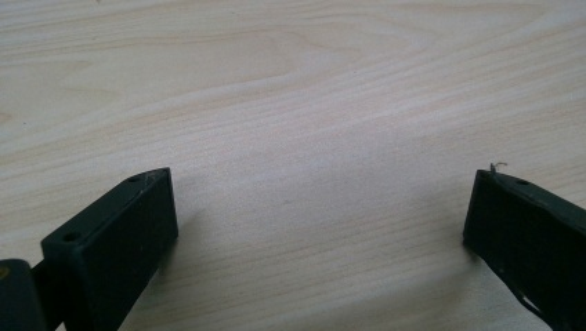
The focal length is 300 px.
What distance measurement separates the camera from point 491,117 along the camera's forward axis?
117 millimetres

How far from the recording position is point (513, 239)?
0.070m

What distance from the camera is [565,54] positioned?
131mm

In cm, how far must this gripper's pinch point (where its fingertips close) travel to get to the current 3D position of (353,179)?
1.4

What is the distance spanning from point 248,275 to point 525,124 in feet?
0.385

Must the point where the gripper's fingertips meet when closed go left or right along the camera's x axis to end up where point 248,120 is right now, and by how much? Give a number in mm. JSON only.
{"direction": "left", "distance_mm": 27}

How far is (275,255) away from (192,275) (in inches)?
1.03

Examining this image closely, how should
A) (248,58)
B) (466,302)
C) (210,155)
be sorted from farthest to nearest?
(248,58), (210,155), (466,302)

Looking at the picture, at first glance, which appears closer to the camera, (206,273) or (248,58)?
(206,273)

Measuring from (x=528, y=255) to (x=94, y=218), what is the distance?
0.307 ft

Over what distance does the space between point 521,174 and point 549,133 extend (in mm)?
24

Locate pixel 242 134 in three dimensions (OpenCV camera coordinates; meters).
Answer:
(-0.019, -0.012, 0.115)

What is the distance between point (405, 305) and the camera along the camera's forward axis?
0.088 meters

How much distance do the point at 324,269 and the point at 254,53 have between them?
96 mm

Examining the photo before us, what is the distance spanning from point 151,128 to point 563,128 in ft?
0.520

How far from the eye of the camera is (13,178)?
10.7 cm

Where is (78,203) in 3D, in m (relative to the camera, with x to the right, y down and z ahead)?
(-0.074, 0.013, 0.103)

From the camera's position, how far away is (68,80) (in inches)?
5.02

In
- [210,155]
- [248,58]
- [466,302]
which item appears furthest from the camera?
[248,58]

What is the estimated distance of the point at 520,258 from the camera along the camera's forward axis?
0.226 feet

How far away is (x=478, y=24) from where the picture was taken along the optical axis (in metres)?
0.141

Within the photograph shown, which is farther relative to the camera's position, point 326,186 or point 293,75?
point 293,75

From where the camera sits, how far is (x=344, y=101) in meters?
0.121

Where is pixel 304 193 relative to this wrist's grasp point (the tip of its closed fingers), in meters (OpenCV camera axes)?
(-0.006, 0.002, -0.010)

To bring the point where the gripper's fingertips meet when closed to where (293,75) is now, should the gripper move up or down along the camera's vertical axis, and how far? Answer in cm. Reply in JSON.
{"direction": "up", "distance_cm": 4.6}

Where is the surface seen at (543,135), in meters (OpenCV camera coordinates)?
(0.095, -0.011, 0.113)
